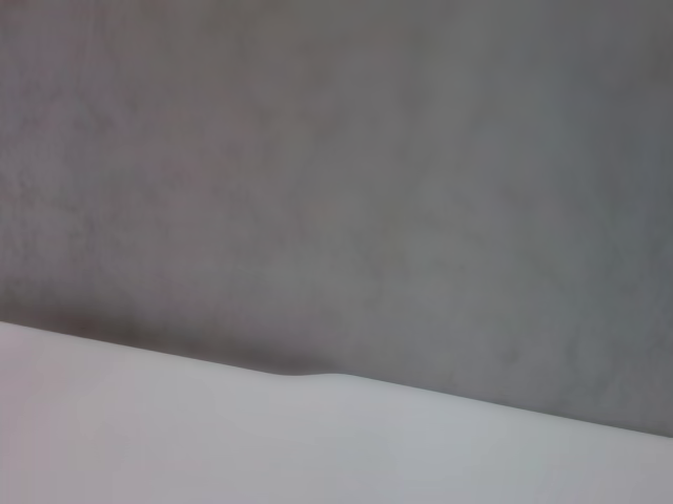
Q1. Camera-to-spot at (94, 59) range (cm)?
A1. 51.9

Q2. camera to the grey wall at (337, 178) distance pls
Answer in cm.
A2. 50.7

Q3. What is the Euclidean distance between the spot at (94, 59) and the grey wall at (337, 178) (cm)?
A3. 21.8

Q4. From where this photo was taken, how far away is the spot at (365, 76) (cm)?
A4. 48.4

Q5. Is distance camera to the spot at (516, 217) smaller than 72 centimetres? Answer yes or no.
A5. Yes.

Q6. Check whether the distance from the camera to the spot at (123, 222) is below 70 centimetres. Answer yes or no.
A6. Yes.

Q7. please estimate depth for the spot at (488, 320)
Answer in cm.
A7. 51.7

